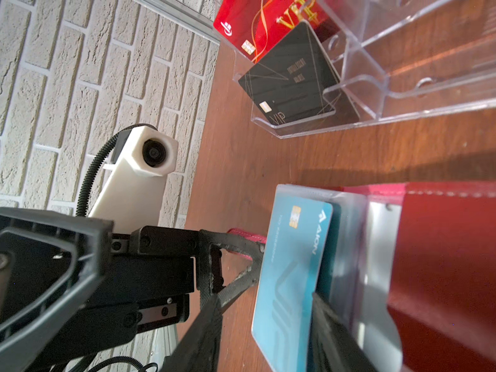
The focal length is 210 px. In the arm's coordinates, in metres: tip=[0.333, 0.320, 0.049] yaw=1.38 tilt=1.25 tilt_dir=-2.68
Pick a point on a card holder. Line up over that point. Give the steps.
Card holder: at (482, 262)
Going straight down, the gripper lands at: (296, 303)
Gap right in the picture ≈ 0.069 m
Gap up in the picture ≈ 0.014 m
Picture right, in the arm's axes = (cos(yaw), sin(yaw)) = (cos(1.38), sin(1.38)) = (0.190, 0.982)
Picture up, in the arm's axes = (-sin(yaw), cos(yaw)) = (-0.982, 0.190)
Move = gap right × picture right + gap up × picture up = 0.069 × (0.190, 0.982) + 0.014 × (-0.982, 0.190) = (-0.001, 0.070) m
Target = tip + move = (0.333, 0.320) + (-0.001, 0.070) = (0.332, 0.390) m
Distance to move = √((-0.001)² + 0.070²) = 0.070 m
Lined up already (within 0.02 m)? 0.070 ≥ 0.02, so no
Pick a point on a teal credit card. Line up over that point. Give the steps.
Teal credit card: at (289, 272)
Going straight down, the gripper lands at: (296, 303)
Gap right in the picture ≈ -0.005 m
Gap up in the picture ≈ 0.013 m
Picture right, in the arm's axes = (cos(yaw), sin(yaw)) = (cos(1.38), sin(1.38)) = (0.190, 0.982)
Picture up, in the arm's axes = (-sin(yaw), cos(yaw)) = (-0.982, 0.190)
Move = gap right × picture right + gap up × picture up = -0.005 × (0.190, 0.982) + 0.013 × (-0.982, 0.190) = (-0.014, -0.002) m
Target = tip + move = (0.333, 0.320) + (-0.014, -0.002) = (0.319, 0.318) m
Distance to move = √((-0.014)² + (-0.002)²) = 0.014 m
Lined up already (within 0.02 m)? 0.014 < 0.02, so yes
